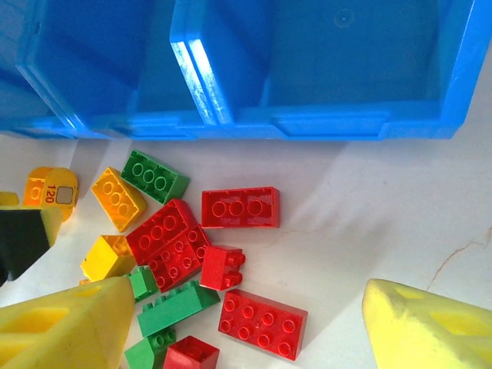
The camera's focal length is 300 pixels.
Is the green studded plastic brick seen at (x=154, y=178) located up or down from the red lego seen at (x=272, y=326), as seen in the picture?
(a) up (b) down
(a)
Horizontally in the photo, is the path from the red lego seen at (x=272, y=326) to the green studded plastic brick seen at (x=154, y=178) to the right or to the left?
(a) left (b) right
(a)
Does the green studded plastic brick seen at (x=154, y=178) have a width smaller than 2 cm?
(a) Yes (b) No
(b)
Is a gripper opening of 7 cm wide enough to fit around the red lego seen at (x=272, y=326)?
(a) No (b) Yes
(b)
